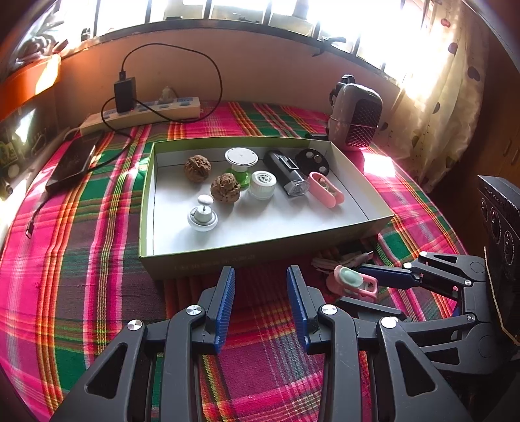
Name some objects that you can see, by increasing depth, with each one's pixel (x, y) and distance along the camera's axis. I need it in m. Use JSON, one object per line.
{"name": "white knobbed lid", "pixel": [201, 217], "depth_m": 0.157}
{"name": "brown walnut", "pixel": [225, 188], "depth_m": 0.176}
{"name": "brown walnut", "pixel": [197, 168], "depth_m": 0.191}
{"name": "white knobbed lid", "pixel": [262, 183], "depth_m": 0.196}
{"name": "black round object", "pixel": [308, 160], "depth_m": 0.243}
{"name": "black power adapter", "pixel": [124, 89], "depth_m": 0.245}
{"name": "white power strip", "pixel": [185, 107], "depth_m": 0.307}

